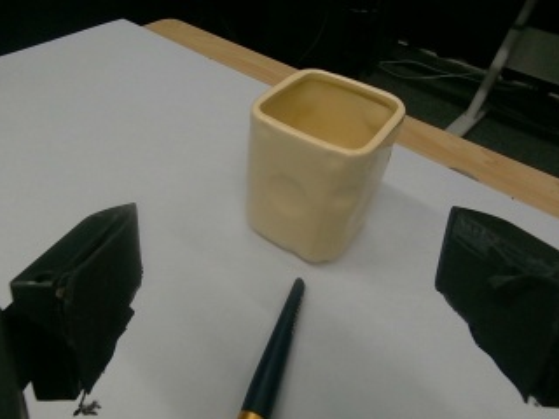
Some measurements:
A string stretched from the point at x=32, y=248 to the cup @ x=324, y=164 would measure 229 mm.
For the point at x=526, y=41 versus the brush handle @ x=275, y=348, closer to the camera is the brush handle @ x=275, y=348.
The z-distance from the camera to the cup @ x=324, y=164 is 220 mm.
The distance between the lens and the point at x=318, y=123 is 301 mm.
